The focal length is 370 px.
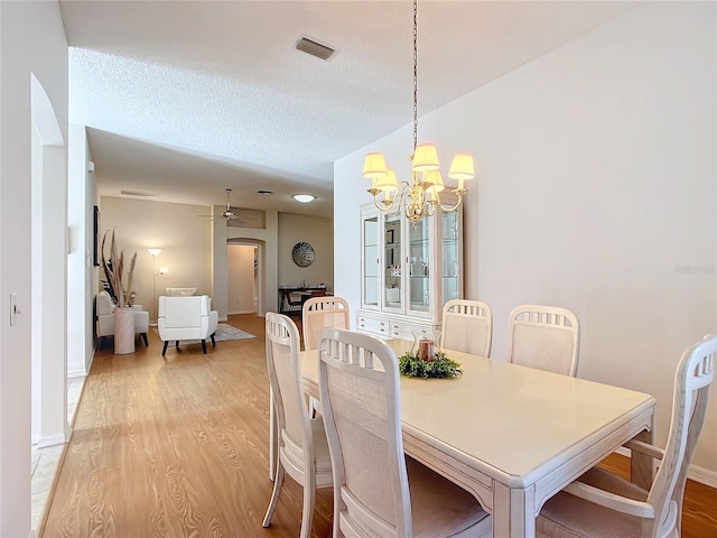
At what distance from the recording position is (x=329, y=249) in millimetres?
11086

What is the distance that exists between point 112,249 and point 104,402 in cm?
371

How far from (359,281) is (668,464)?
3782mm

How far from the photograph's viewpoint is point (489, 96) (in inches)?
124

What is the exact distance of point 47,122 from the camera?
2.28 metres

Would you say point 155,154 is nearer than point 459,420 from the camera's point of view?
No

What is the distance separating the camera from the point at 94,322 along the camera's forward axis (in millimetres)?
5949

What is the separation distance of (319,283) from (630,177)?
29.7ft

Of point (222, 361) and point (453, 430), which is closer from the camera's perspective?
point (453, 430)

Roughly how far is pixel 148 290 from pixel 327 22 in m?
7.75

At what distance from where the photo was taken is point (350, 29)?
2424 millimetres

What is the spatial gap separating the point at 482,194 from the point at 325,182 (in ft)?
12.6

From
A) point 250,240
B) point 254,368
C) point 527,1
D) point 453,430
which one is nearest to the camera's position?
point 453,430

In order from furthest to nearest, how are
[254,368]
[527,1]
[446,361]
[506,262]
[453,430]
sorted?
[254,368] → [506,262] → [527,1] → [446,361] → [453,430]

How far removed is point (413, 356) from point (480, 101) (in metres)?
2.46

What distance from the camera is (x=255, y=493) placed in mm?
2062

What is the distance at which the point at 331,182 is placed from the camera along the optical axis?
653 centimetres

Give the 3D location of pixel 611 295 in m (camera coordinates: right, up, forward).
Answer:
(1.61, -0.17, 2.38)

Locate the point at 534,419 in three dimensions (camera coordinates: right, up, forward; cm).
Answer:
(59, -51, 125)

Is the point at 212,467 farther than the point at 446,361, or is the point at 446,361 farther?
the point at 212,467

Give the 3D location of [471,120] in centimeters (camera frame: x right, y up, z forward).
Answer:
(99, 131, 330)

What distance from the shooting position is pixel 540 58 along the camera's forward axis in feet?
9.04

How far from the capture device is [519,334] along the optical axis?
219cm
